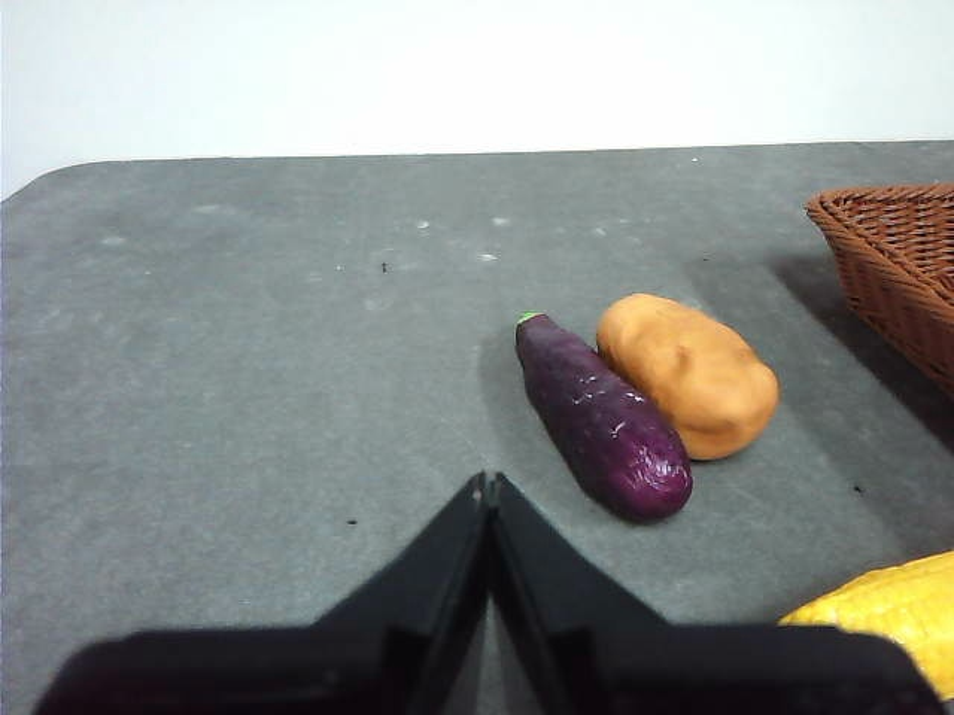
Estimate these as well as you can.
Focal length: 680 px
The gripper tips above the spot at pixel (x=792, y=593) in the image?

yes

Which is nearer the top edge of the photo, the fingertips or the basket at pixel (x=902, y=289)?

the basket at pixel (x=902, y=289)

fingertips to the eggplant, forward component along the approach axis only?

12.3 cm

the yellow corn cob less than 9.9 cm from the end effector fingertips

no

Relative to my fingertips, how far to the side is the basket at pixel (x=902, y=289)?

right 20.9 cm

